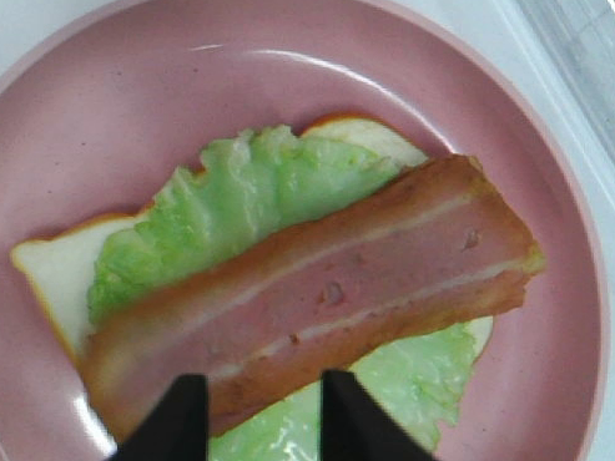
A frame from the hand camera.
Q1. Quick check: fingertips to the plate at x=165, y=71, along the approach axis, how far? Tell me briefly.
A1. Approximately 10.3 cm.

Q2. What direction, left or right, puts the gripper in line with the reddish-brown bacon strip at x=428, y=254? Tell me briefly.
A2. Hmm, right.

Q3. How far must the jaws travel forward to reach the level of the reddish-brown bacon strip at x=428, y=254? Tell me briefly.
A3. Around 6.7 cm to go.

